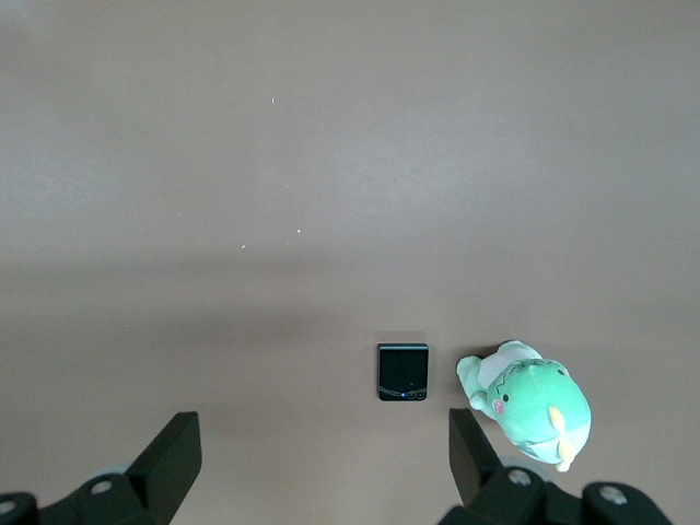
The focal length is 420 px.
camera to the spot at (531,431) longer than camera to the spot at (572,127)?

no

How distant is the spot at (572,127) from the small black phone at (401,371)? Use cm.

41.5 centimetres

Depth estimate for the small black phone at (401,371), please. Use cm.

61.0 centimetres

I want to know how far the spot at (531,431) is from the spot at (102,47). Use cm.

70.5 centimetres

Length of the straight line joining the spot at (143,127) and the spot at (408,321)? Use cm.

45.3 centimetres

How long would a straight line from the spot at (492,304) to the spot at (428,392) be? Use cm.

16.0 centimetres

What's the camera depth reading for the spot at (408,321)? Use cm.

61.3 centimetres

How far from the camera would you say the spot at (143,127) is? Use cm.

56.9 centimetres

